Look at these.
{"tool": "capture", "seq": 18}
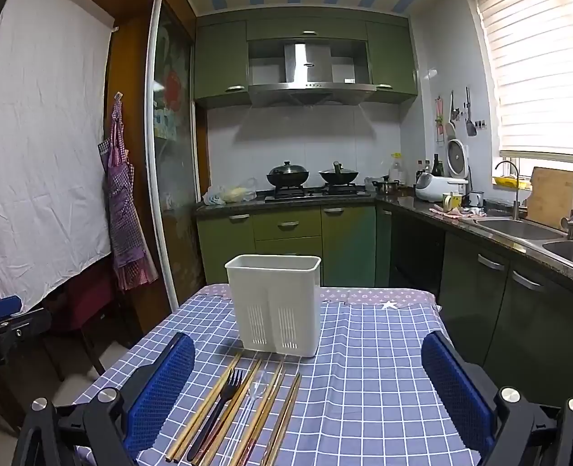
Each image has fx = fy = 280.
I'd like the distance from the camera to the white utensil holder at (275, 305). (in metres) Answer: About 0.415 metres.
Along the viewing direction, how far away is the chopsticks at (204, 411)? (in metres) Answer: It's 0.316 metres away.
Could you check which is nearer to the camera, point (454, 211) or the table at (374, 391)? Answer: It's the table at (374, 391).
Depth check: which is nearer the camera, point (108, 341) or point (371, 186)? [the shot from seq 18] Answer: Going with point (108, 341).
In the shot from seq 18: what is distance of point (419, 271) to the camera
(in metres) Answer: 1.309 metres.
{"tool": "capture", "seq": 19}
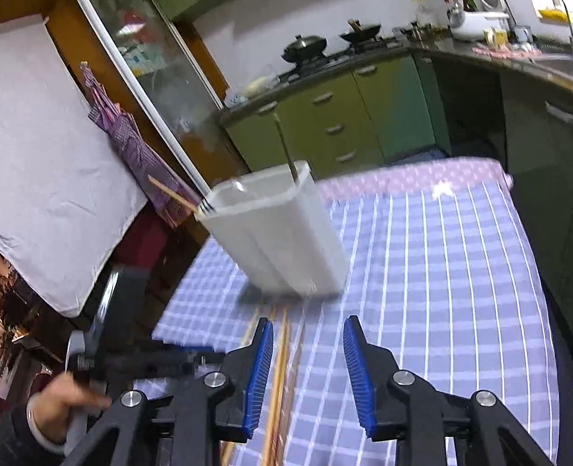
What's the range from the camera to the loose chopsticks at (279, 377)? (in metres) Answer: About 0.291 metres.
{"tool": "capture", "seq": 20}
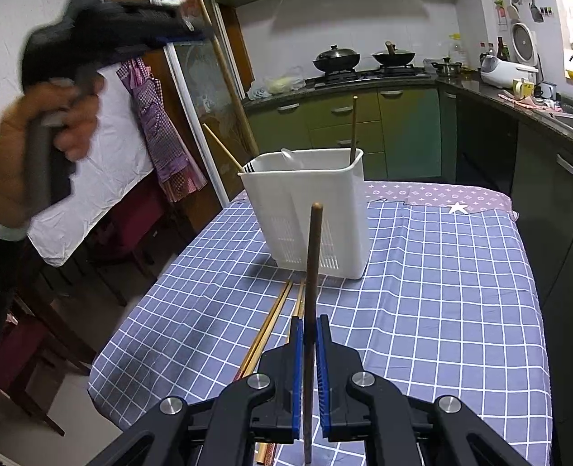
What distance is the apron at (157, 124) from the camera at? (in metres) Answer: Roughly 1.164 metres.
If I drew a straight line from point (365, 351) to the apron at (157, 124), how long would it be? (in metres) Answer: Looks like 1.313 metres.
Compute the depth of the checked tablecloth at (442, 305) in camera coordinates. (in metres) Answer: The depth is 0.282 metres.
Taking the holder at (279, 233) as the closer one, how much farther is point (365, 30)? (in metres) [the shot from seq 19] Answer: About 1.073 metres further away.
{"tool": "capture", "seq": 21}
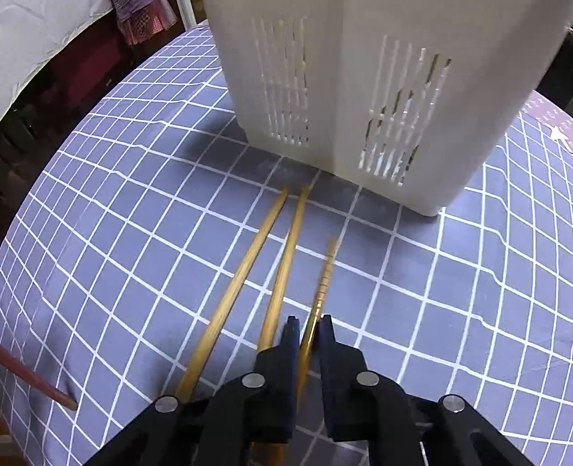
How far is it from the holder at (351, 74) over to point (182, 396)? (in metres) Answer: 0.163 metres or so.
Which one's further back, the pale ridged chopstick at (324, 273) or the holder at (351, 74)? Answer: My answer is the pale ridged chopstick.
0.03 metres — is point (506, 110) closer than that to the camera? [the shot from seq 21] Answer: no
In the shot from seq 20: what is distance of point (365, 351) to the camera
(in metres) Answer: Maybe 0.263 metres.
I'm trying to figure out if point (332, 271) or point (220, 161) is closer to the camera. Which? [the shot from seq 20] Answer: Point (332, 271), I think.
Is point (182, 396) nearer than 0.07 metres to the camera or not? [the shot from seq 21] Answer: no
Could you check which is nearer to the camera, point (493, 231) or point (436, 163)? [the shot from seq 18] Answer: It's point (493, 231).
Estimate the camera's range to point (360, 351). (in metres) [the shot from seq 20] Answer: Maybe 0.266 metres.
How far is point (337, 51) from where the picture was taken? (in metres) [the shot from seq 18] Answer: The depth is 2.034 metres.
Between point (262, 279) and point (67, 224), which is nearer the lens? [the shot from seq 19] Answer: point (262, 279)
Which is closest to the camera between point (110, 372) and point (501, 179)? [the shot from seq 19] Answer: Point (110, 372) sits closer.
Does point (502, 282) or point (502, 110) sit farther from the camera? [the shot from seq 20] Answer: Probably point (502, 110).
